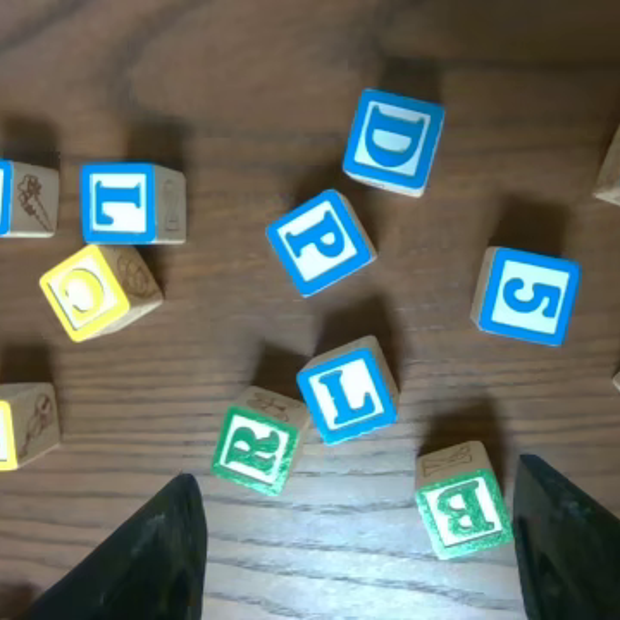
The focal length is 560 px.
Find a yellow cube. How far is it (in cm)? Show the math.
Location: (100, 290)
Edges: (58, 314), (144, 264)
Span in pixels = √((144 - 58)² + (314 - 264)²) = 99 px
Real span ≈ 3.9 cm
Depth = focal length × real span / span in pixels = 560 × 3.9 / 99 = 22.1 cm
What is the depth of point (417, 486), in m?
0.213
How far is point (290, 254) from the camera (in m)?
0.205
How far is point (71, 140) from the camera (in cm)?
24.4
